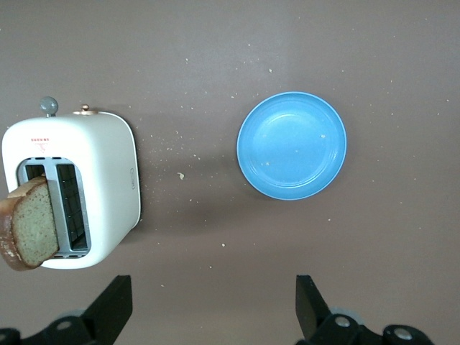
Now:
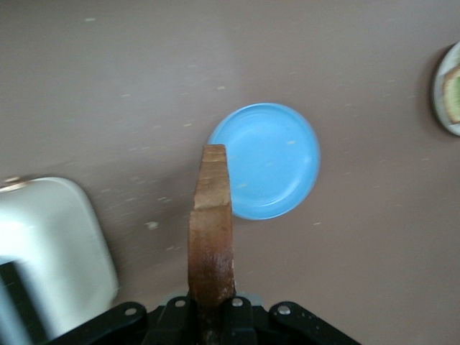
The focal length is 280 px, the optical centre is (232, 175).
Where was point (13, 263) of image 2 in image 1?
[74, 166]
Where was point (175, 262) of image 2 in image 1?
[191, 213]
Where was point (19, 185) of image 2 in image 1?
[89, 113]
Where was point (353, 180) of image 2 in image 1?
[377, 189]
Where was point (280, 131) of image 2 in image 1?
[315, 123]
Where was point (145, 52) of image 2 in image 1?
[211, 25]
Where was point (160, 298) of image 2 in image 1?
[172, 239]
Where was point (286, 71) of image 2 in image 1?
[336, 68]
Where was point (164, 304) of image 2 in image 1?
on the gripper
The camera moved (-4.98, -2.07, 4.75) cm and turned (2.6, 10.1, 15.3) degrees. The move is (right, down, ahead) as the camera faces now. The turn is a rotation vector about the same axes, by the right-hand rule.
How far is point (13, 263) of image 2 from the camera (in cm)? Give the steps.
Match in image 1: (74, 166)
Lens distortion: small
Without the rotation = (74, 166) rotated by (-2.6, -10.1, -15.3) degrees = (6, 233)
Disparity in y = 233 - 263 = -30 px
Pixels from centre = 233 - 175 = 58 px
Depth = (focal length * move down - pixels from centre * move ahead) / disparity = (280 * (-2.07) - 58 * 4.75) / (-30) = (-579.6 - 275.5) / (-30) = -855.1 / (-30) = 28.5 cm
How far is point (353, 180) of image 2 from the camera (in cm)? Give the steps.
Match in image 1: (377, 189)
Lens distortion: small
Without the rotation = (377, 189) rotated by (-2.6, -10.1, -15.3) degrees = (320, 170)
Disparity in x = 320 - 353 = -33 px
Pixels from centre = 320 - 232 = 88 px
Depth = (focal length * move right - pixels from centre * move ahead) / disparity = (280 * (-4.98) - 88 * 4.75) / (-33) = (-1394.4 - 418) / (-33) = -1812.4 / (-33) = 54.9 cm
